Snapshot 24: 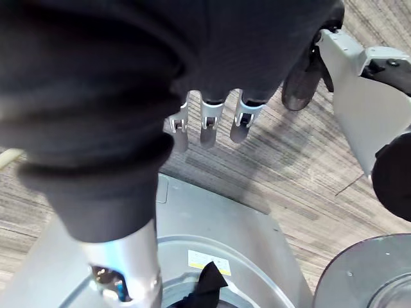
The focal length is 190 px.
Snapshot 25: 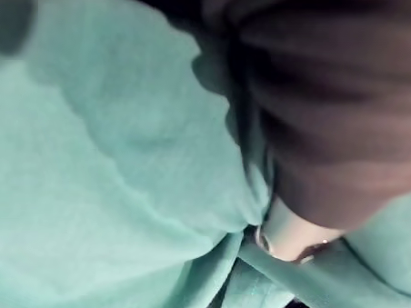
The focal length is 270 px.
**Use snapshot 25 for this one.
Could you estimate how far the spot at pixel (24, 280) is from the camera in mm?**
64 mm.

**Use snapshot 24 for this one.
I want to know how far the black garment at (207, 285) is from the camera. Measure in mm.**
321 mm.

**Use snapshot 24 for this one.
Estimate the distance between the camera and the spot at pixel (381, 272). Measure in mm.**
347 mm.

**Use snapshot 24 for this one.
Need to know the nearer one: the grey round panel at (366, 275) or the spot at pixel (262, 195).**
The grey round panel at (366, 275).

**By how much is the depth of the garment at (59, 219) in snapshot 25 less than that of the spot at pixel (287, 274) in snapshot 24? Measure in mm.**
373 mm.

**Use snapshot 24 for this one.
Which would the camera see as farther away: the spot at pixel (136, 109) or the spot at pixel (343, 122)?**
The spot at pixel (343, 122).

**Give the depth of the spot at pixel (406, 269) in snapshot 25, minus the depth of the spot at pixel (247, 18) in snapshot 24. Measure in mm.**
38 mm.

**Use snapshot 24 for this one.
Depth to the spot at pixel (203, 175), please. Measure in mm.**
527 mm.

